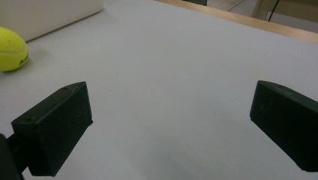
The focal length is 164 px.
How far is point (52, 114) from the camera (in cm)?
6.1
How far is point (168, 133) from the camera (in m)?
0.182
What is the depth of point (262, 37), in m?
0.312
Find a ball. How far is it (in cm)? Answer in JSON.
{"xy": [11, 49], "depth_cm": 24.0}
